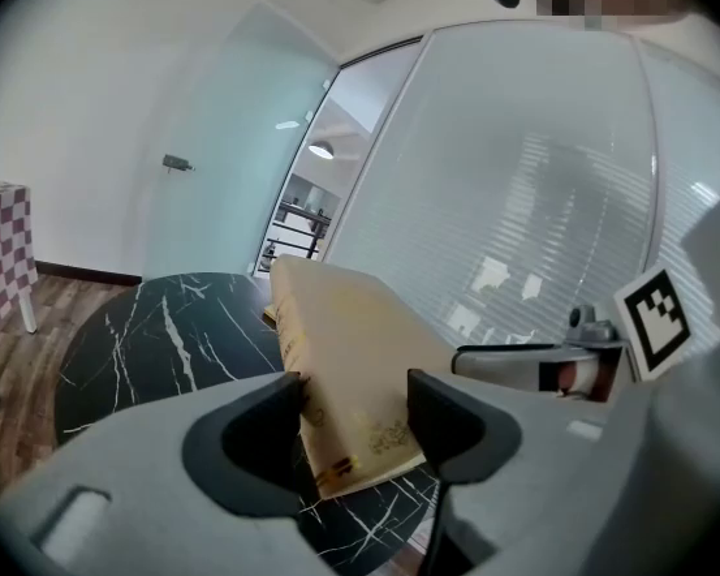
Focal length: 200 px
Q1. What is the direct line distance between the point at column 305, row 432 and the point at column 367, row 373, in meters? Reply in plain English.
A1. The vector from the point at column 305, row 432 to the point at column 367, row 373 has a length of 0.046 m.

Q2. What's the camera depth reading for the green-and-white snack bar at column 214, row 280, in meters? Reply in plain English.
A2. I'd need a view that shows the green-and-white snack bar, and this one doesn't.

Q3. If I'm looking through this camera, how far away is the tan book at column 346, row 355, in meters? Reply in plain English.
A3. Looking through the camera, the tan book at column 346, row 355 is about 0.109 m away.

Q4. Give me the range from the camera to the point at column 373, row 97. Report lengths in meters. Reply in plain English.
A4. The range from the camera to the point at column 373, row 97 is 1.318 m.

